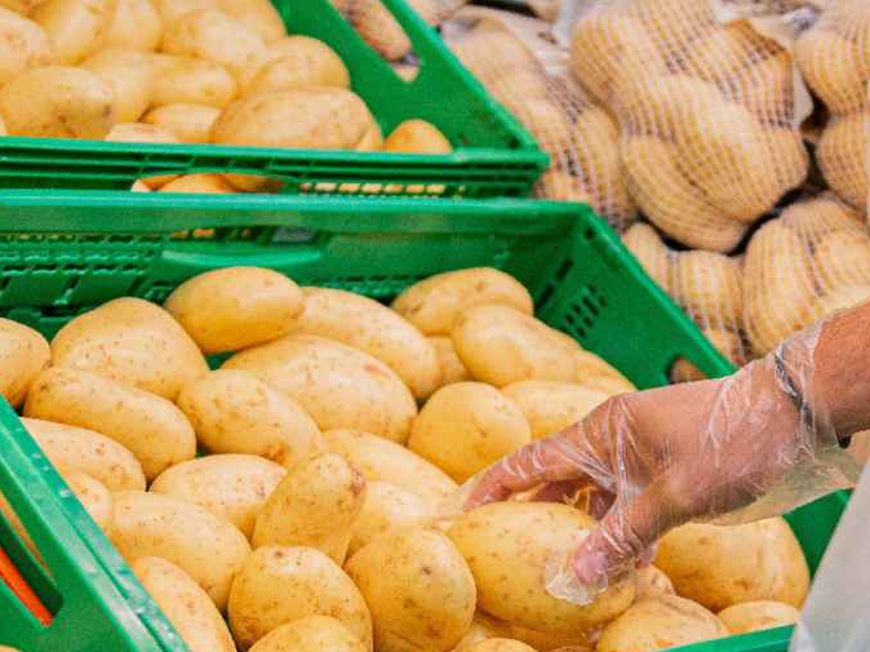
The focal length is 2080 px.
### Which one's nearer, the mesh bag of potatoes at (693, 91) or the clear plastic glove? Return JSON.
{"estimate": "clear plastic glove"}

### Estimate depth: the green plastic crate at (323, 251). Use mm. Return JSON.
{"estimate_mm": 1131}

